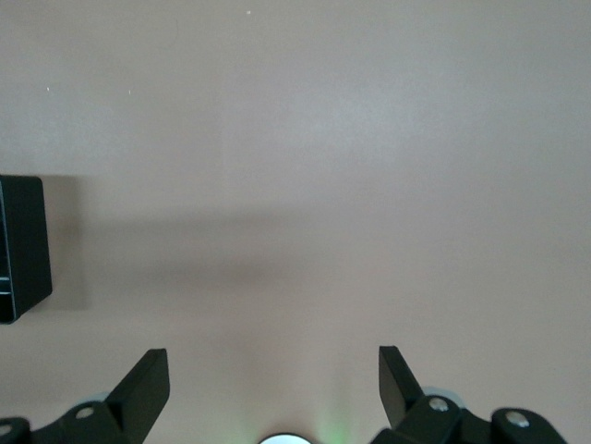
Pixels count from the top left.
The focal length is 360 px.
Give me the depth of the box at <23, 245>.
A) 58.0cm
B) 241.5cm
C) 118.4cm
A)
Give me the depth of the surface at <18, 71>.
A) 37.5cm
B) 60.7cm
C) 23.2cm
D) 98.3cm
B)
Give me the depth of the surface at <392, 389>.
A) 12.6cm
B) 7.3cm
A)
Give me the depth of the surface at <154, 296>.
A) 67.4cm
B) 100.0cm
A)
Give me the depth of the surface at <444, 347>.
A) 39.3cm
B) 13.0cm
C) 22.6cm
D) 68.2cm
D)
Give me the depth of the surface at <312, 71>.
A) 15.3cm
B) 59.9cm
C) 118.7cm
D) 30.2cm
B)
